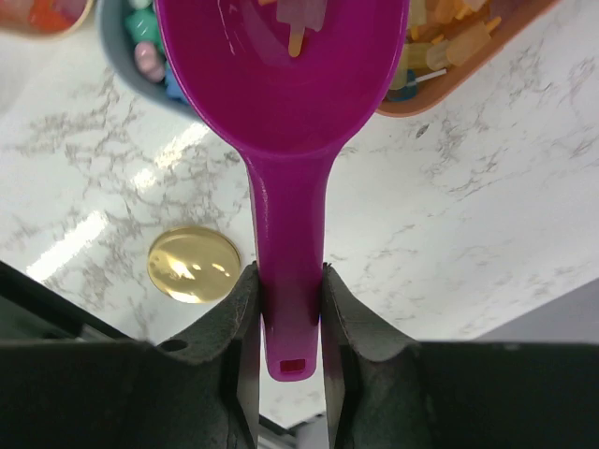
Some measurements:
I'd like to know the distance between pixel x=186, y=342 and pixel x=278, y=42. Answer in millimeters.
71
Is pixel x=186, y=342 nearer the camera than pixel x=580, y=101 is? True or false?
true
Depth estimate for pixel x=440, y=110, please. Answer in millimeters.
281
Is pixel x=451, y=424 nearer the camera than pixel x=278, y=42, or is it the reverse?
pixel x=451, y=424
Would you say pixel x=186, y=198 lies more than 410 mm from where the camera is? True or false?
false
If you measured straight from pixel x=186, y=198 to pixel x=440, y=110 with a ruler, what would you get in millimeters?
215
